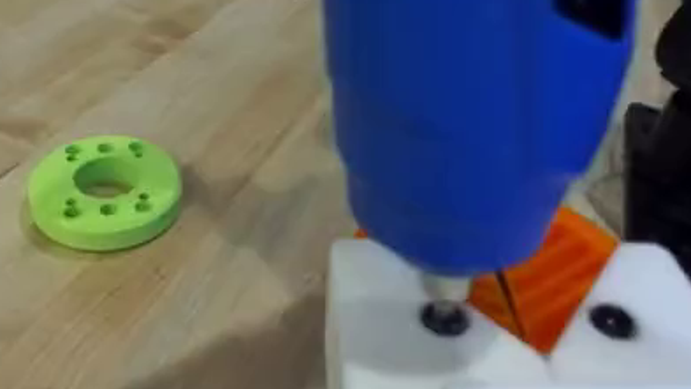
From the lens, the point at (183, 183) is about 41.1 centimetres away.
The actual distance between the point at (183, 183) and the point at (201, 310) is close to 10.3 centimetres.
The camera is separated from the point at (197, 36) by 55.8 centimetres.
Of the point at (633, 97) and the point at (187, 73), the one farther from the camera is the point at (633, 97).
In this image, the depth of the point at (201, 310) is roughly 33.9 centimetres.
Along the camera's viewing axis, the point at (41, 159) is 40.5 centimetres out.
The estimated depth of the point at (322, 164) from the camera is 45.1 centimetres.
As the crow flies, the point at (322, 164) to the point at (197, 36) is 19.8 centimetres.
